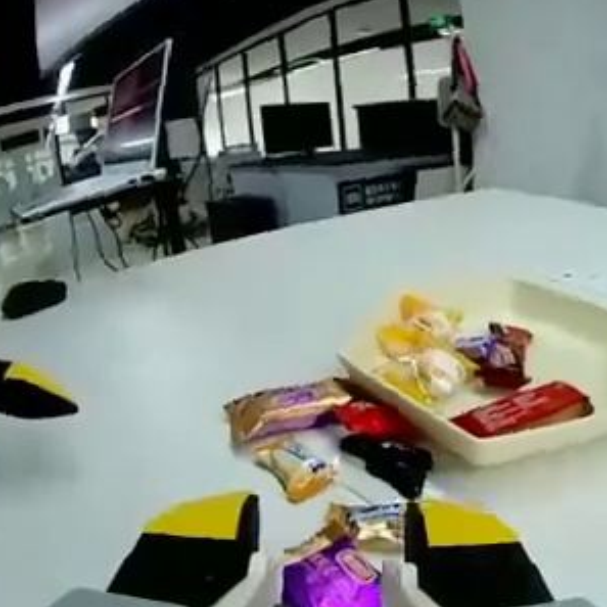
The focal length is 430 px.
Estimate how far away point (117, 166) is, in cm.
79.5
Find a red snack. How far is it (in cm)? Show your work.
Pixel: (375, 419)
Edges: (333, 411), (413, 428)
Apparent size = √((413 - 333)² + (428 - 411)²) = 82 px
True size ≈ 4.5 cm
Distance from the camera = focal length · true size / apparent size = 430 · 4.5 / 82 = 23.6 cm
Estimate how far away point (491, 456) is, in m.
0.19
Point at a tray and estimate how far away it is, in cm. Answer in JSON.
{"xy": [583, 342], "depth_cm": 29.9}
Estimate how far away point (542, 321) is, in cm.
33.1
